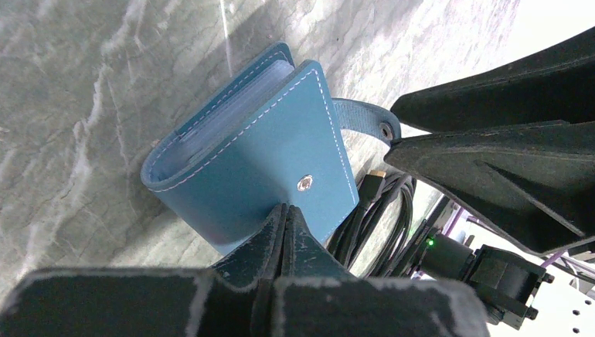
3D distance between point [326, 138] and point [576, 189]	10 cm
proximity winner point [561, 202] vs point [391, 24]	Point [561, 202]
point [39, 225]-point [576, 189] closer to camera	Point [39, 225]
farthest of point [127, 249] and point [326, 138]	Point [326, 138]
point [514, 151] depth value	12 cm
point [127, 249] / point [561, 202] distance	17 cm
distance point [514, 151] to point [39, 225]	16 cm
